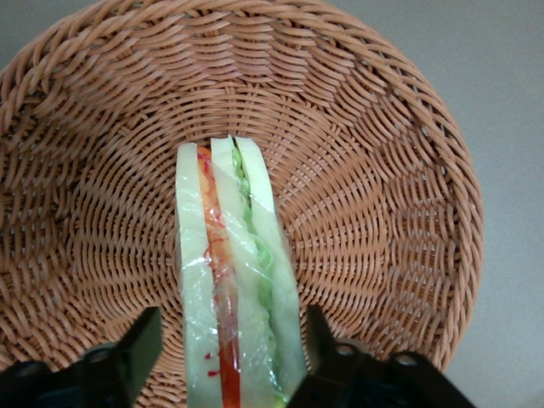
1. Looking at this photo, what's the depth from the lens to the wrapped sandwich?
0.132 m
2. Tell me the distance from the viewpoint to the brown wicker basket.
0.217 m
